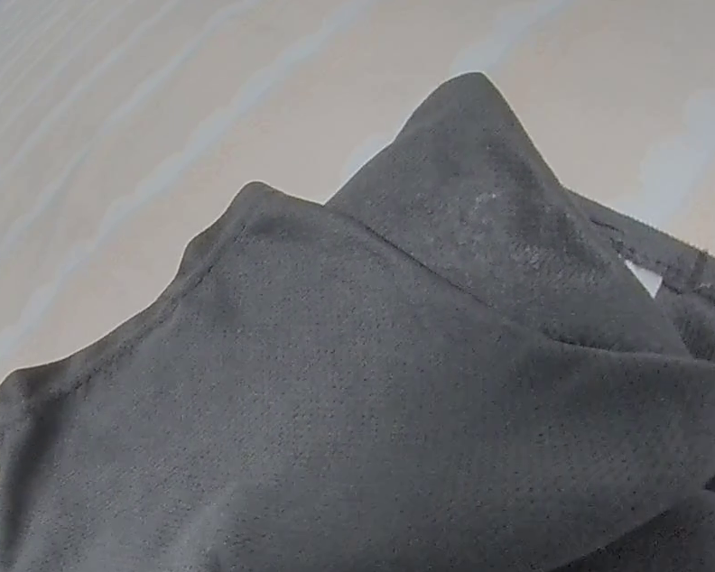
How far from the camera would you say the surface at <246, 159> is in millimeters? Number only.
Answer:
184
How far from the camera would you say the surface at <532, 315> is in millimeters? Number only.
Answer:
107
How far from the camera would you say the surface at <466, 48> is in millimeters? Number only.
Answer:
178
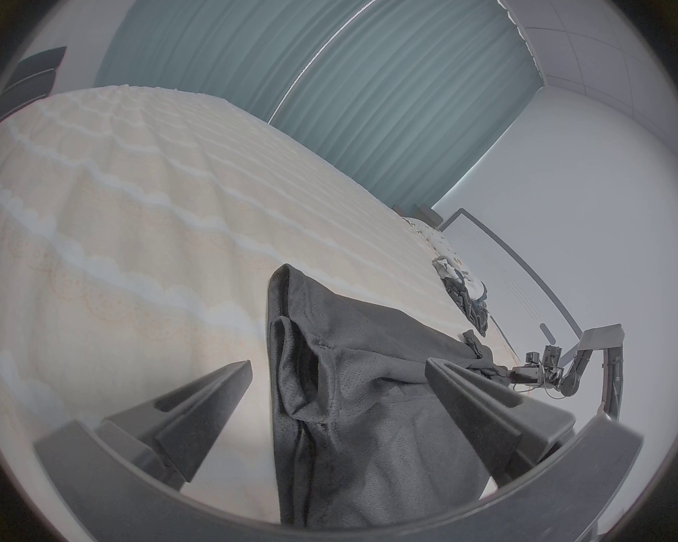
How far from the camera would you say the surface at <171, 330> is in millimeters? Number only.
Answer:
74
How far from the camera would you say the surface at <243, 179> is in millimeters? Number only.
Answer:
227
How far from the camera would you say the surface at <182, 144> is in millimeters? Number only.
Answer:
184
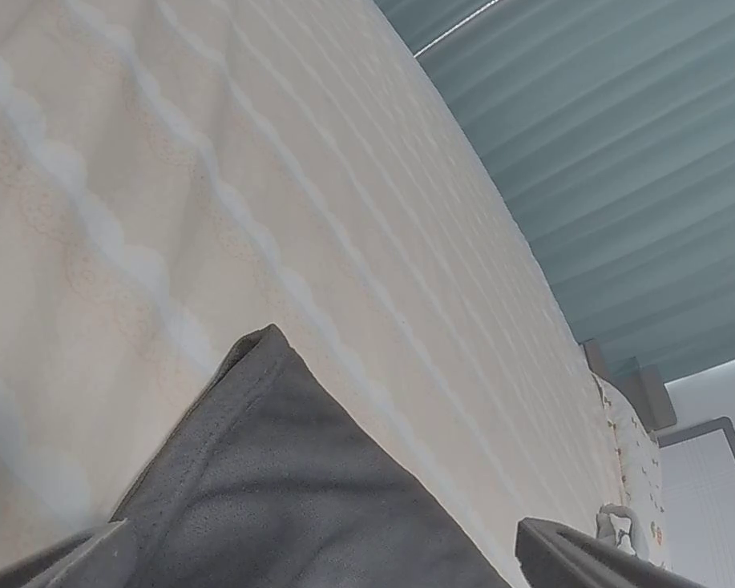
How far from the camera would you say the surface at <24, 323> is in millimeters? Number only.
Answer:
104
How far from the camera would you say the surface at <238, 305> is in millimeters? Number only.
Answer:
187
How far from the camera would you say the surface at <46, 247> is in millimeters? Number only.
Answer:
120
